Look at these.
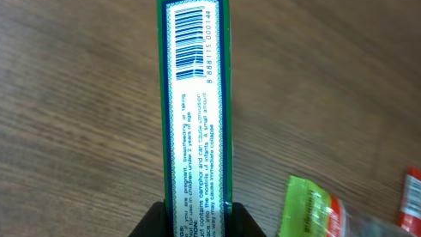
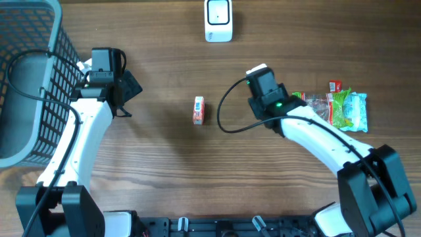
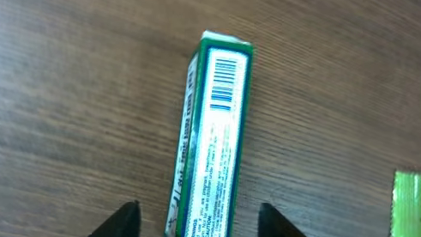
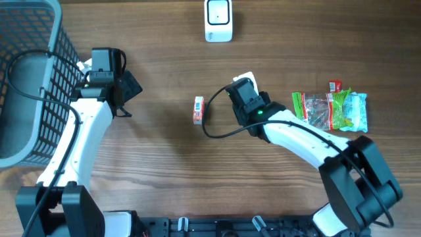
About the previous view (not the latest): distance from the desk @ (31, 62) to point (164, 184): 8.7 centimeters
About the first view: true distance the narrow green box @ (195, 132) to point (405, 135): 24.9 centimeters
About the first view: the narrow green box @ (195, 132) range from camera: 8.1 centimeters
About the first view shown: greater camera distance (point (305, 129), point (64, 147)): point (305, 129)
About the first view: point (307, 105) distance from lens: 21.2 centimeters
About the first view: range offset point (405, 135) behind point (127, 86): 9.5 centimeters
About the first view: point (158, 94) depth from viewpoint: 16.6 centimeters
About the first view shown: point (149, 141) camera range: 16.2 centimeters
